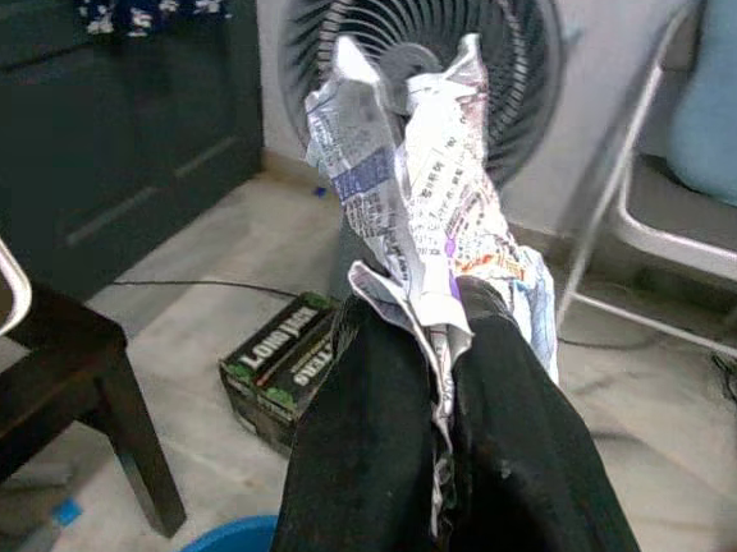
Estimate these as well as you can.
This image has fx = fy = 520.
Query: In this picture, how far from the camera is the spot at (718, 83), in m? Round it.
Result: Looks like 0.87m.
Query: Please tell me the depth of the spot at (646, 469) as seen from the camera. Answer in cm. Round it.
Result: About 92cm.
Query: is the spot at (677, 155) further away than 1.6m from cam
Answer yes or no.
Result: No.
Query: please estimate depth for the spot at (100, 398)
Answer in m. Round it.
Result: The depth is 0.56m.
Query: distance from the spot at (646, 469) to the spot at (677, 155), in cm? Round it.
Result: My estimate is 57cm.
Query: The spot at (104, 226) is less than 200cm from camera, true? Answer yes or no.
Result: Yes.
